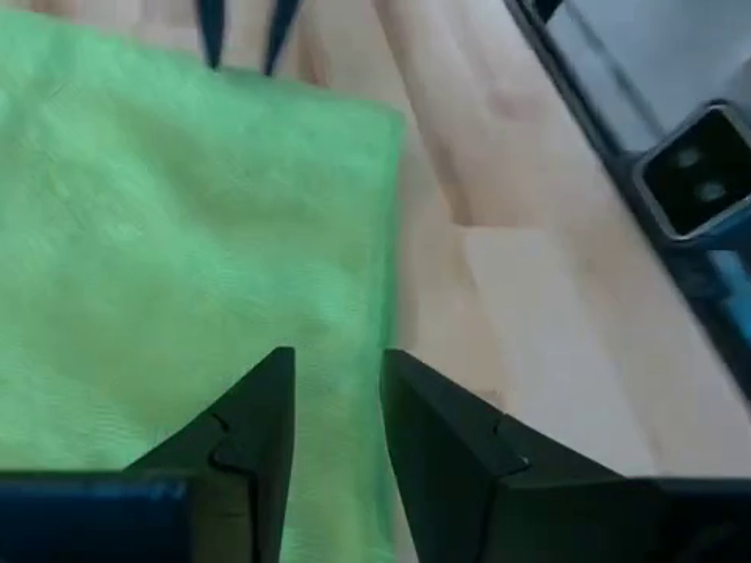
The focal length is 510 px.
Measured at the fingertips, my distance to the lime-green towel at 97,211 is 11.4 centimeters.
